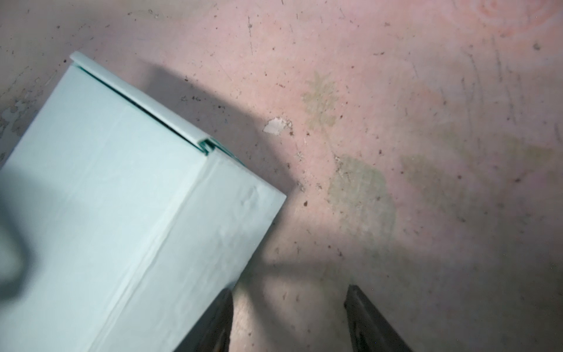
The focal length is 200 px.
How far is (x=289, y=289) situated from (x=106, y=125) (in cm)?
12.0

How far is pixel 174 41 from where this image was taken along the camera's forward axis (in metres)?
0.151

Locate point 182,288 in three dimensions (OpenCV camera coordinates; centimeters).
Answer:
(-4.5, 4.2, 8.6)

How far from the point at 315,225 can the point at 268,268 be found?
1.32 inches

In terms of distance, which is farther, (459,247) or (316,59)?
(316,59)

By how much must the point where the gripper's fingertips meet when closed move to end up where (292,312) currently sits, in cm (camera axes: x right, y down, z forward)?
(0.4, 1.1, 0.8)

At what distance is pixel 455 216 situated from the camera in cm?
9.6

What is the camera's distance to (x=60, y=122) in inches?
4.08

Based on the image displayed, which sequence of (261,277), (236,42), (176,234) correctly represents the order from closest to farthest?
(176,234)
(261,277)
(236,42)

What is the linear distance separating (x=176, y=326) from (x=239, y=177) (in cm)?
6.7

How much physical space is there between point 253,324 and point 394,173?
4.12 inches

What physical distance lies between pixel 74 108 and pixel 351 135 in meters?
0.148

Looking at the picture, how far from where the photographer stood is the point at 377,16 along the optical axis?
0.400ft

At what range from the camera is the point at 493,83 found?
0.102m

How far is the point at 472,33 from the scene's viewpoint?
0.109m

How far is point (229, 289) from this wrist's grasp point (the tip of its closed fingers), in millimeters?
26

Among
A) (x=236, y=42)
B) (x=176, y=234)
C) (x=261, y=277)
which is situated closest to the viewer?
(x=176, y=234)

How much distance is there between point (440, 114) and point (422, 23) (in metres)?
0.054

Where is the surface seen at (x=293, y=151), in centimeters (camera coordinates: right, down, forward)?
(0.4, -1.8, 11.7)

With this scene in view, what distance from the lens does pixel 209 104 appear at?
0.135 metres

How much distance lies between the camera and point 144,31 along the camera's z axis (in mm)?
160

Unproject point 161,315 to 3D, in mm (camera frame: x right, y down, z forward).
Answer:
(-53, 52, 84)

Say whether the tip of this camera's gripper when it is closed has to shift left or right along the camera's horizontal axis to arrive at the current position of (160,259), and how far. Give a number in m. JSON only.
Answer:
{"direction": "left", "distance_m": 0.050}

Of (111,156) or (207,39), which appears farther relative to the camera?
(207,39)

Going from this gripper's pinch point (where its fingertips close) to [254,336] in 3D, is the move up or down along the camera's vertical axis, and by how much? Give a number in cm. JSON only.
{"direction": "down", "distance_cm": 2.4}

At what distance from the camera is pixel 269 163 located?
11.9 centimetres

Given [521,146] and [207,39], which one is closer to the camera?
[521,146]
